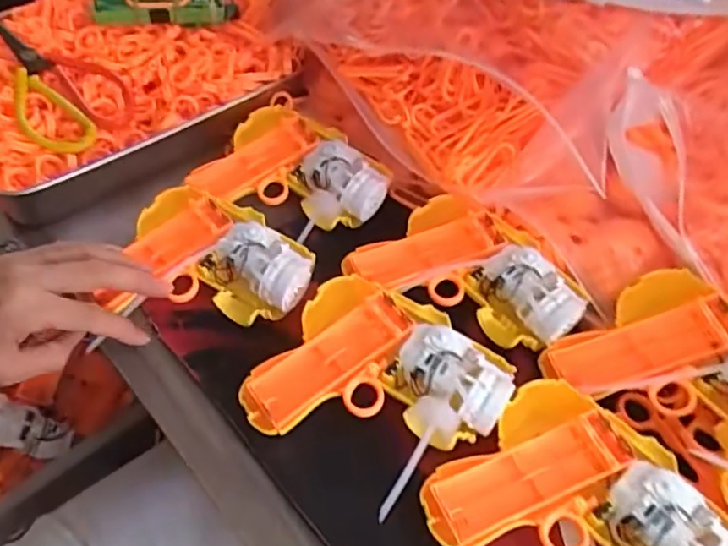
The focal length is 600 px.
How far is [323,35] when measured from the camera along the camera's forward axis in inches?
19.86

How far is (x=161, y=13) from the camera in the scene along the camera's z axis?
0.499m

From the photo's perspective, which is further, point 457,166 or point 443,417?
point 457,166

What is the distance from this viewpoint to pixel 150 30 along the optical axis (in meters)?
0.499

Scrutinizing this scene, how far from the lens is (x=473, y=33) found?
18.02 inches

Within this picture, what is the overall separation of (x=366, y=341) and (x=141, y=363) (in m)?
0.149

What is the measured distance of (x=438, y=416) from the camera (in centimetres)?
36.0

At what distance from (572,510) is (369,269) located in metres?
0.196

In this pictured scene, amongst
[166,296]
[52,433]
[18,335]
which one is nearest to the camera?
[18,335]

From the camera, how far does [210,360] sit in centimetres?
39.7

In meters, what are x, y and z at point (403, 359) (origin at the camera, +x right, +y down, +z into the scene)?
(0.024, 0.053, 0.381)

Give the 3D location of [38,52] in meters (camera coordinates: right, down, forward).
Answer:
(-0.276, -0.187, 0.478)

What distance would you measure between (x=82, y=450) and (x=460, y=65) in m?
0.483

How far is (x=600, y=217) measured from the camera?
1.518ft

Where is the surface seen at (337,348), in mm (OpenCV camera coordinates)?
(-18, 49, 392)

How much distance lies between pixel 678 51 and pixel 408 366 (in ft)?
0.989

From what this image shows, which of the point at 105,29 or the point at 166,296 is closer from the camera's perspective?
the point at 166,296

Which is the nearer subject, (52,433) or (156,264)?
(156,264)

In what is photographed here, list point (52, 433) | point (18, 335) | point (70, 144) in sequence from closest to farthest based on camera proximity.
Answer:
point (18, 335) < point (70, 144) < point (52, 433)

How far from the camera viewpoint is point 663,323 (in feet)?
1.338

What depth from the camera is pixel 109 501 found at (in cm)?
44.6

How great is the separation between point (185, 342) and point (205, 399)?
4.6 cm

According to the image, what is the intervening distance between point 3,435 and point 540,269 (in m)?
0.513
